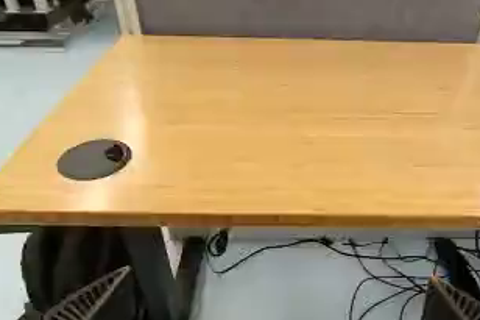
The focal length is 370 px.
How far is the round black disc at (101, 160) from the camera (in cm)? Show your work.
Real span ≈ 9.1 cm
Edges: (60, 160), (130, 160)
Span in the image = 130 − 60 = 70 px
Distance = focal length × real span / span in the image = 370 × 9.1 / 70 = 48.1 cm
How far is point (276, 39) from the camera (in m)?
0.860
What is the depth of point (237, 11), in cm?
84.5
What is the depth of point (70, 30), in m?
2.813
